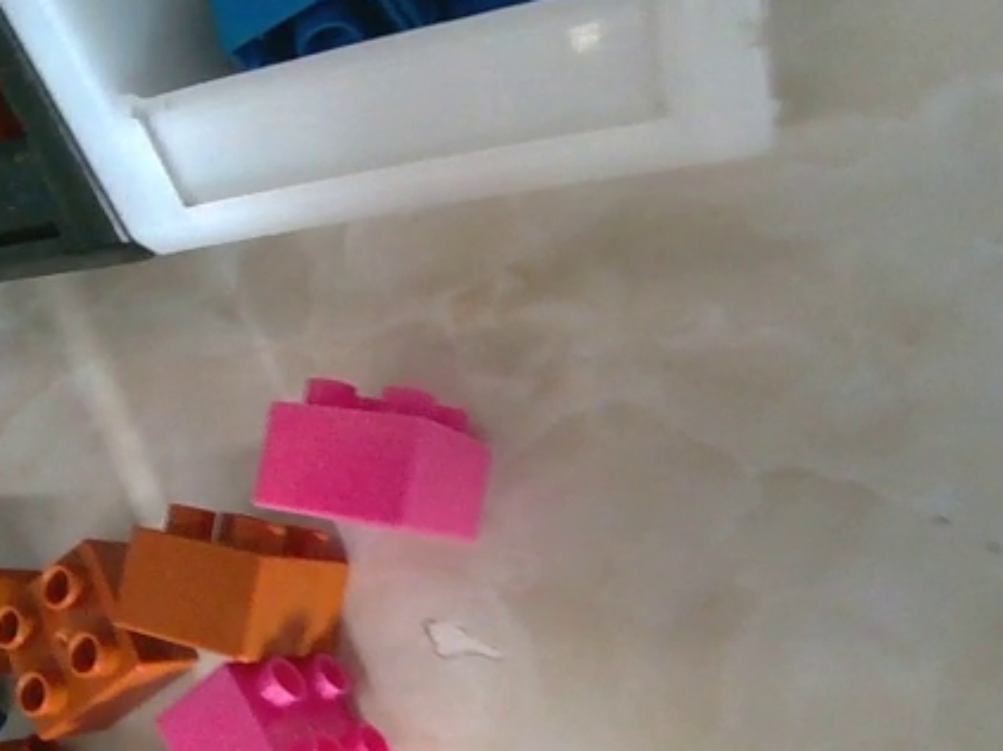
Seen from the camera, does reaching the pink lego at (x=398, y=459) from its left put the hand between the orange-brown brick at (x=243, y=585) and the pink lego at (x=398, y=459)?

yes

If the image were mirrored left to right before planning, on which side, left or right, would the orange-brown brick at (x=243, y=585) appear?

right

